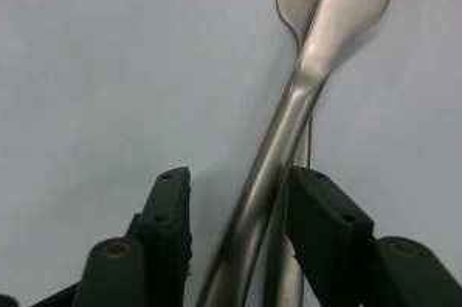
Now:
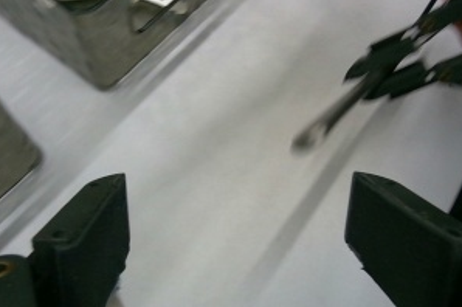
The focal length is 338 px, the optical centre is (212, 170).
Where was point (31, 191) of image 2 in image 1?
out of view
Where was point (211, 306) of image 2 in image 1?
[457, 9]
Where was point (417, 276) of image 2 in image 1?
on the gripper
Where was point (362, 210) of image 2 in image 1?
on the gripper
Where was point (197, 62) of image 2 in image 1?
out of view
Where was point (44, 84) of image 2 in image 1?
out of view
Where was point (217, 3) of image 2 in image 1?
out of view
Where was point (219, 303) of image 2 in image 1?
out of view
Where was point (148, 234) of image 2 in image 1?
out of view
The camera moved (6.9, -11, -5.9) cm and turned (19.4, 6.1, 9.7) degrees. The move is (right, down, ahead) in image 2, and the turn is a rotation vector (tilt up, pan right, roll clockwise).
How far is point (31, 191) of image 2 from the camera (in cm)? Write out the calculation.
Match in image 1: out of view, so can't triangulate
Estimated depth ~ 21.7 cm
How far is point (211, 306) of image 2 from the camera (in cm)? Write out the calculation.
Match in image 1: (457, 9)
Lens distortion: small
Corrected for the turn = (457, 9) rotated by (-19.4, -6.1, -9.7) degrees = (368, 110)
Shift in y = 110 - 306 = -196 px
Pixels from centre = 110 - 170 = -60 px
Depth = (focal length * move down - pixels from centre * move ahead) / shift = (338 * (-11) - (-60) * (-5.9)) / (-196) = (-3718 - 354) / (-196) = -4072 / (-196) = 20.8 cm
